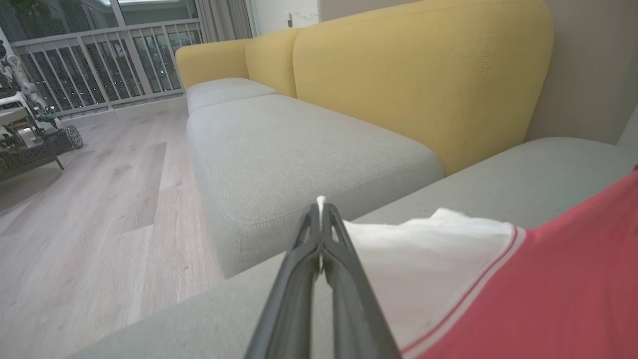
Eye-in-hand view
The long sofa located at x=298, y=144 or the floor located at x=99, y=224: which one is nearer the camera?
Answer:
the long sofa
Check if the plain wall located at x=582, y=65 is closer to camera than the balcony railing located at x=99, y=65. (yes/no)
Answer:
yes
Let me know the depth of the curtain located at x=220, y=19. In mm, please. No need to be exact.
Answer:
about 2912 millimeters
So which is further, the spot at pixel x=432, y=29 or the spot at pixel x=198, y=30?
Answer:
the spot at pixel x=198, y=30
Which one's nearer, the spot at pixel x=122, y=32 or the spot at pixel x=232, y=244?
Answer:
the spot at pixel x=232, y=244
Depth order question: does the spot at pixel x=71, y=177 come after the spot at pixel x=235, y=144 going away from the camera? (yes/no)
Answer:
yes
